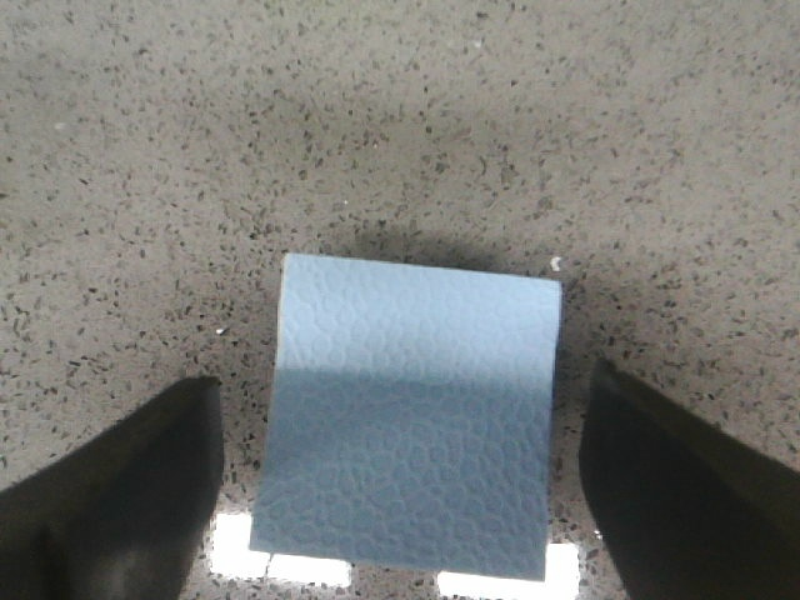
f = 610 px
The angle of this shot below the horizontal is 83°.
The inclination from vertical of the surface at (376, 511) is 89°.
